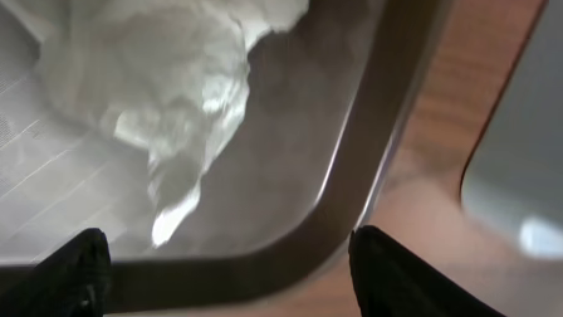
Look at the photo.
Hit the crumpled white tissue at x=151, y=16 from its left side, as seen in the image: would it move toward the picture's middle? Yes
For someone behind the camera facing the same way, is the crumpled white tissue at x=151, y=16 on their right-hand side? No
